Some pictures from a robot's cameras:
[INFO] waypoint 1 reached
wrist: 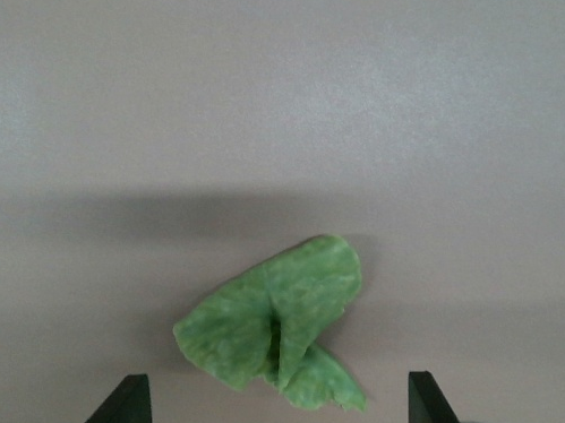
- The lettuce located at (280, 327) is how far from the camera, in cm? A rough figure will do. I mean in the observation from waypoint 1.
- 27 centimeters
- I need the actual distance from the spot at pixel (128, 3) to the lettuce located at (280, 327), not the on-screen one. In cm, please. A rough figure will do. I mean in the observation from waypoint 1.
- 21 centimeters
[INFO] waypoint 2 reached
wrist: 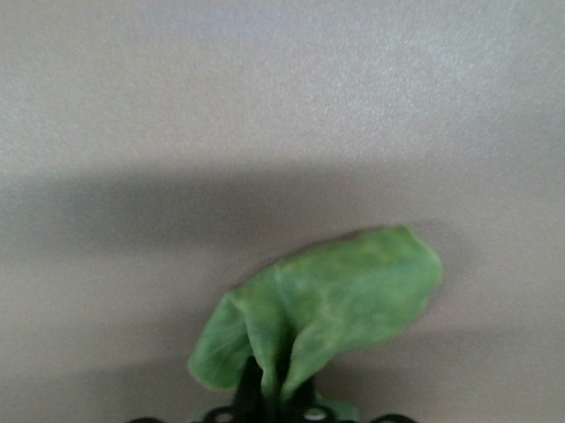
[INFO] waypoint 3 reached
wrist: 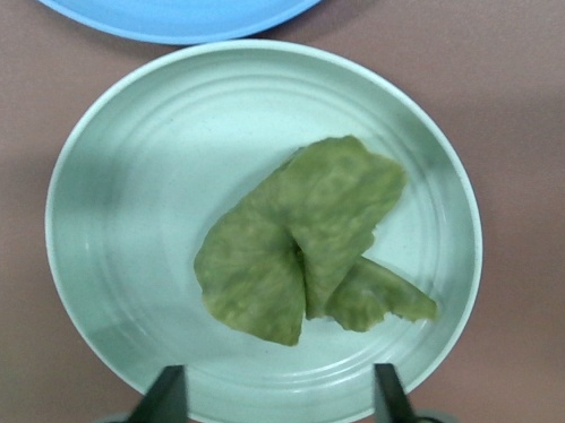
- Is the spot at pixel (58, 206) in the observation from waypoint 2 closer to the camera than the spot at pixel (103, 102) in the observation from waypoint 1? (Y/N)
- Y
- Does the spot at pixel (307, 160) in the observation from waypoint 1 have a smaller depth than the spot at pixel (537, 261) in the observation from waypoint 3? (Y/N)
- N
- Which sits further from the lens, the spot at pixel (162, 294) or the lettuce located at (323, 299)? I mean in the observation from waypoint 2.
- the spot at pixel (162, 294)
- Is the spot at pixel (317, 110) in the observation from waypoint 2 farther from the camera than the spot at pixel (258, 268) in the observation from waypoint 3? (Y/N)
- N
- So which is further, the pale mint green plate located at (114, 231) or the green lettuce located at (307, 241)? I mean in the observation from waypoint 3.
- the pale mint green plate
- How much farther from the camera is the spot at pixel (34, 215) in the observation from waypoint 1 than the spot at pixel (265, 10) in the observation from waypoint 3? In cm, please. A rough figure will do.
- 10 centimeters
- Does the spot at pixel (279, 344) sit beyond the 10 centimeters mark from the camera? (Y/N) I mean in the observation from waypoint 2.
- Y
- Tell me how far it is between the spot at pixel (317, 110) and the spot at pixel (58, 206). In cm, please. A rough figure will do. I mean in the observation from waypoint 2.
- 10 centimeters
